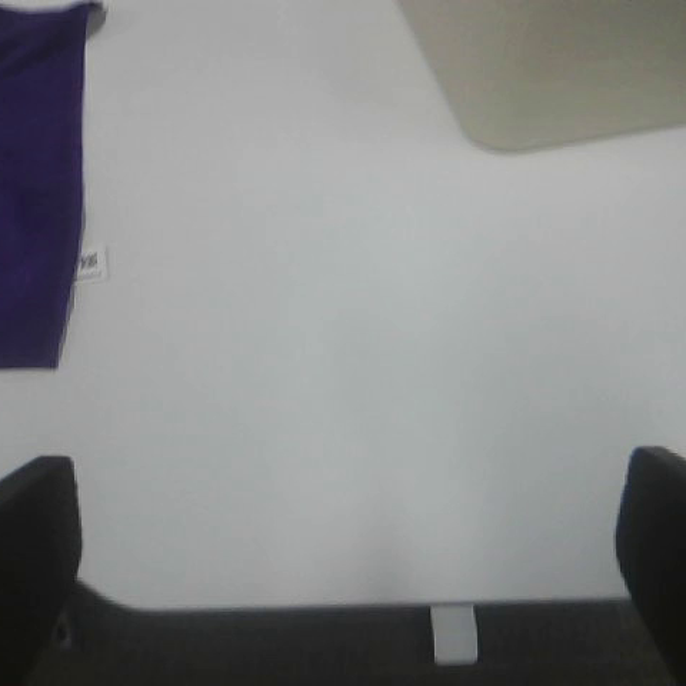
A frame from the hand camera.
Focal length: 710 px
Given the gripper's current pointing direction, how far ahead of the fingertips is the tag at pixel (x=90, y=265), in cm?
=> 31.2
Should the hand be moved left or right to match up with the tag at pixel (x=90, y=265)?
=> left
